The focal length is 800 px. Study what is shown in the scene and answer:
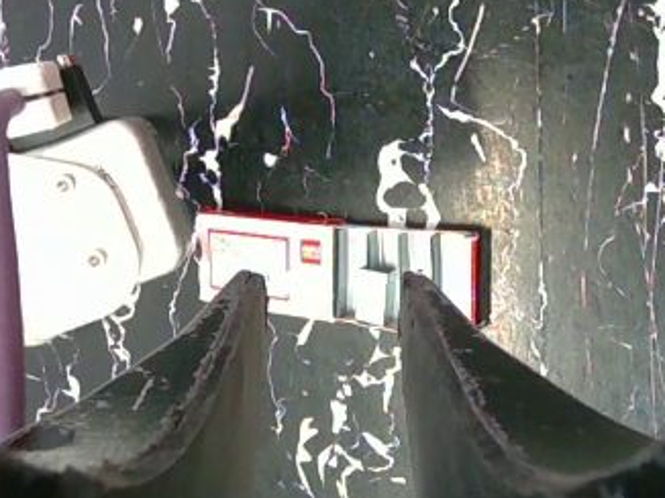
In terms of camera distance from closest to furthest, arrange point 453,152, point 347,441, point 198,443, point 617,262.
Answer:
point 198,443
point 617,262
point 453,152
point 347,441

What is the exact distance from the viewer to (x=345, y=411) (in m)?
0.340

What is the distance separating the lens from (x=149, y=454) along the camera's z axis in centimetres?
7.1

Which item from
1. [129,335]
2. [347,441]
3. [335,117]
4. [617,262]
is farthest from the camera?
[129,335]

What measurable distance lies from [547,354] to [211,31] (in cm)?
18.9

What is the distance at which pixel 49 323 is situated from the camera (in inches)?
8.01

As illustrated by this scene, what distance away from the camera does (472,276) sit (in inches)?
11.39

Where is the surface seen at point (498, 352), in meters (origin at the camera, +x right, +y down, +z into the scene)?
(0.021, 0.013, 0.104)

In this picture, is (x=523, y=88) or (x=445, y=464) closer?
(x=445, y=464)

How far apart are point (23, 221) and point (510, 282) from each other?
173 mm

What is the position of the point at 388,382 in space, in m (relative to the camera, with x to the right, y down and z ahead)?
(0.023, 0.054, 0.327)

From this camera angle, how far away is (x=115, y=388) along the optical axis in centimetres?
9.4

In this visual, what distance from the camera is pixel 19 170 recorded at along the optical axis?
19.3 cm

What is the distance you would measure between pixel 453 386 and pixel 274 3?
10.11 inches

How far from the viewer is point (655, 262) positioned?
267 millimetres

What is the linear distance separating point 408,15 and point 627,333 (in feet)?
0.453

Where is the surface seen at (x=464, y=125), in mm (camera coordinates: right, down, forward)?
(48, -45, 290)

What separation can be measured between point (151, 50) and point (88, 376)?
171 mm

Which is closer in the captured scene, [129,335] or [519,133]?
[519,133]

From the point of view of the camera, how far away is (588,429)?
79mm

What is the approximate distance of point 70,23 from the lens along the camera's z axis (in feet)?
1.230

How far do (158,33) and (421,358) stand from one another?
279mm
